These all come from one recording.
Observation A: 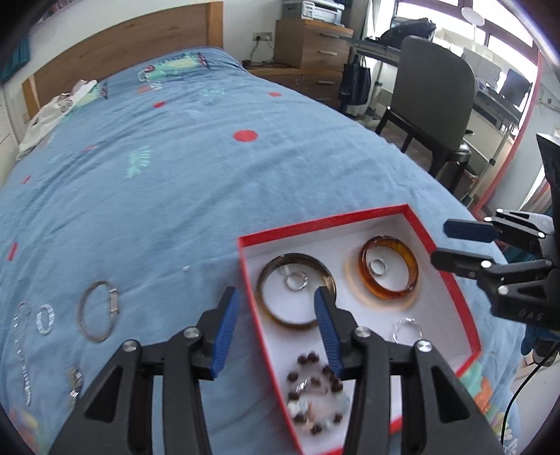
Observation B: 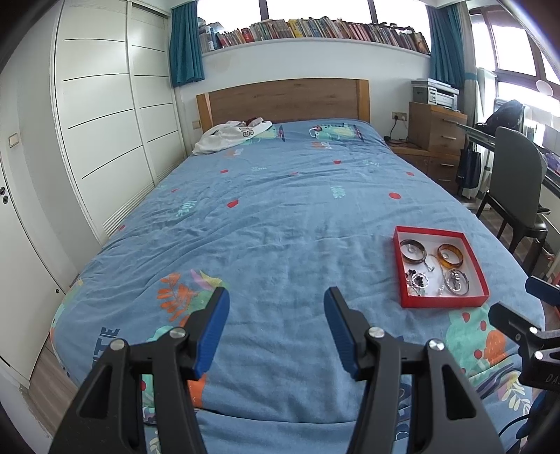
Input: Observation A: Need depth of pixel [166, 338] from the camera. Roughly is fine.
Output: 16cm or so.
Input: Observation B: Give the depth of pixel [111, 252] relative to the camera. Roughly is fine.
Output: Estimated at 59cm.
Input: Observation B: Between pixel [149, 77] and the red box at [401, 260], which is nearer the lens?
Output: The red box at [401, 260] is closer.
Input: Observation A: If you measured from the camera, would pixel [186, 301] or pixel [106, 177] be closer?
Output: The nearer one is pixel [186, 301].
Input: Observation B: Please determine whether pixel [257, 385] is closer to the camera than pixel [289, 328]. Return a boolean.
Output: True
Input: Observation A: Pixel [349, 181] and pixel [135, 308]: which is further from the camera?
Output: Pixel [349, 181].
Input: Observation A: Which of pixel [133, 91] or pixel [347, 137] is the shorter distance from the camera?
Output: Pixel [347, 137] is the nearer one.
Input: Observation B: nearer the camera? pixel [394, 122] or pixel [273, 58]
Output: Pixel [273, 58], I think.
